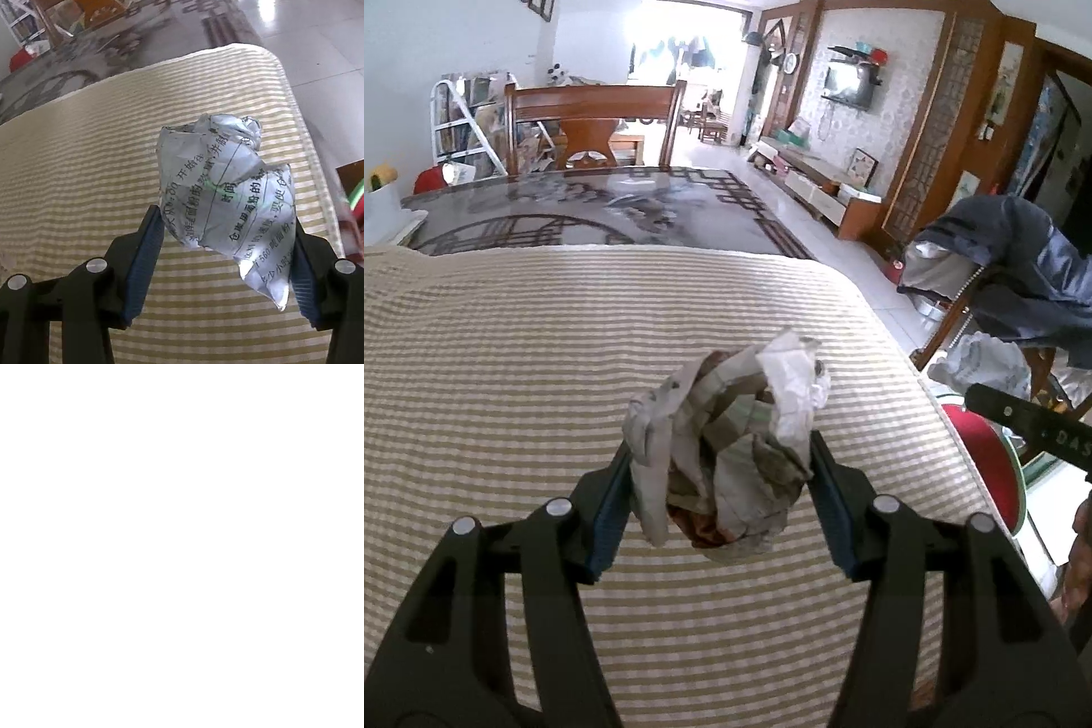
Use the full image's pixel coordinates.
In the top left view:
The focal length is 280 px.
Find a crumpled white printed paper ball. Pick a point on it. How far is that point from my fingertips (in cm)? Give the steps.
Where the fingertips would meet: pixel (221, 222), depth ≈ 12.9 cm
Crumpled white printed paper ball: pixel (225, 197), depth ≈ 9.6 cm
Forward = object depth - fingertip depth = 9.6 - 12.9 = -3.3 cm
Right of the fingertips ≈ 0.1 cm
Down from the fingertips ≈ -1.8 cm
Straight-line distance = sqrt(forward^2 + right^2 + down^2) = sqrt((-3.3)^2 + 0.1^2 + (-1.8)^2) = 3.8 cm
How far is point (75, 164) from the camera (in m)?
0.311
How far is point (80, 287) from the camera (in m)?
0.065
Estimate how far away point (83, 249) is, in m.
0.231
